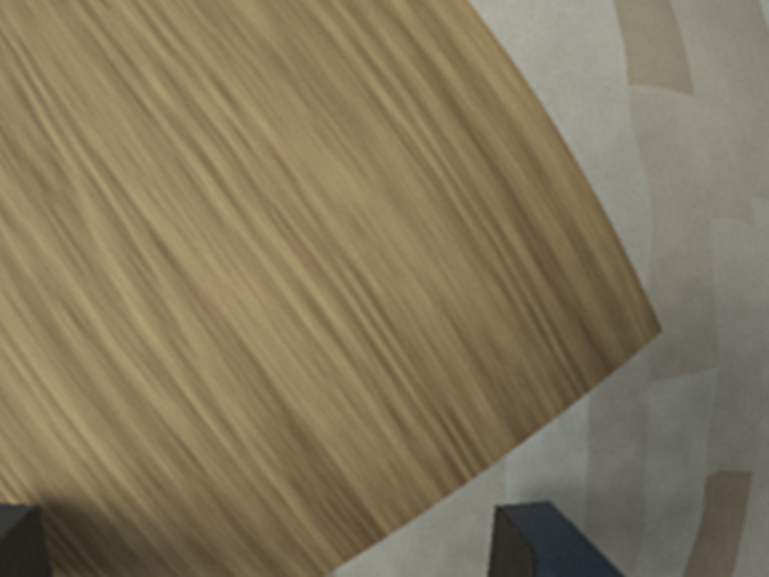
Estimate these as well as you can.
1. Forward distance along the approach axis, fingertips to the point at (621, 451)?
Roughly 1.5 cm.
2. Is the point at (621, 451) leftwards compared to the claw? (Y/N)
N.
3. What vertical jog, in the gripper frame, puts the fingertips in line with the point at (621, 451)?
Up: 1.6 cm.
